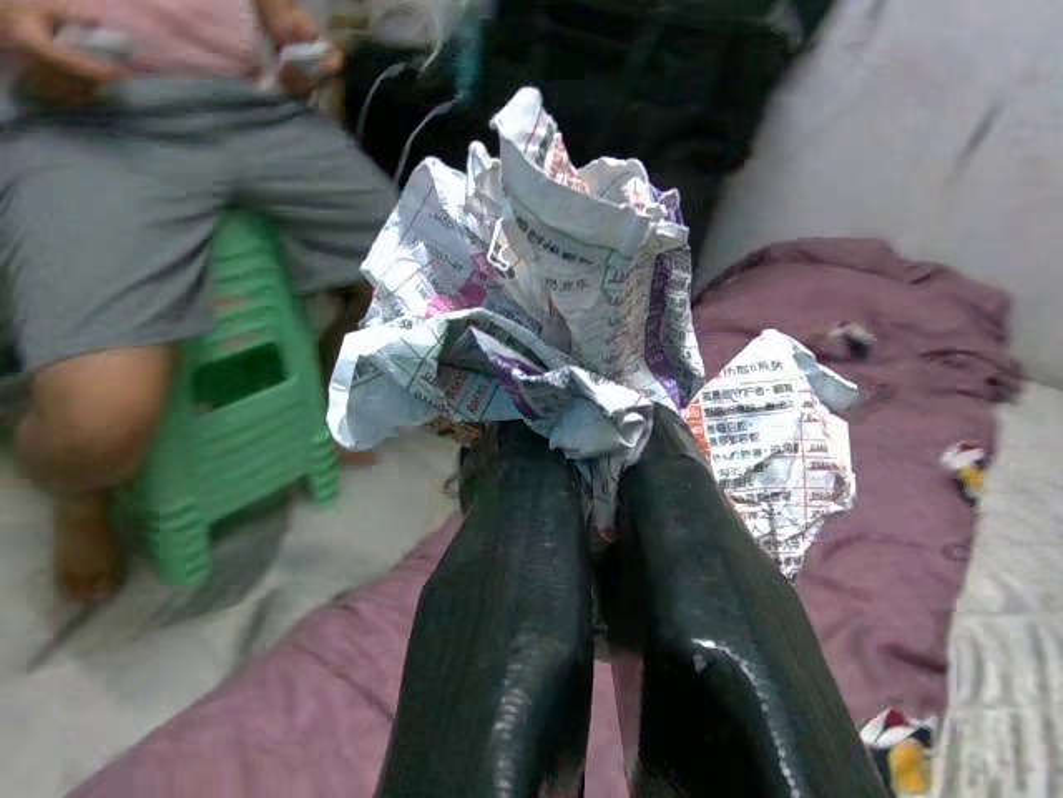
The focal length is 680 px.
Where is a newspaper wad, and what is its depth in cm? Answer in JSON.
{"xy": [529, 275], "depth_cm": 8.4}
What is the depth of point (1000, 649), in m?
0.597
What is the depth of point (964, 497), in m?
0.775
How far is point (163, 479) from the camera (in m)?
0.921
